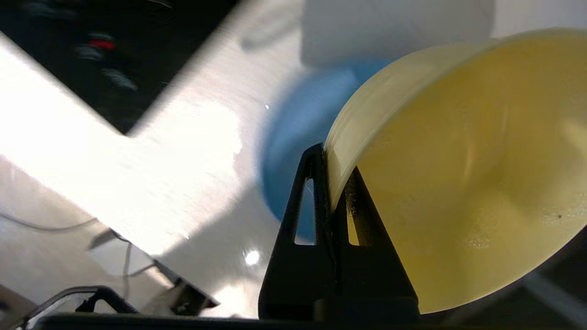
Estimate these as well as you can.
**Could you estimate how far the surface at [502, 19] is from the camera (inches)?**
11.1 inches

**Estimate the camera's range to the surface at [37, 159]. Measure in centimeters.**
27.4 centimeters

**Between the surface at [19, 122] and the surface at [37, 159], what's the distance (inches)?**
1.4 inches

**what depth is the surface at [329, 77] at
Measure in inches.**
10.7 inches

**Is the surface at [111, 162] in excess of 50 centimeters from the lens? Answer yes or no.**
no

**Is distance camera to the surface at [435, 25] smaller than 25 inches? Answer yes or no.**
yes

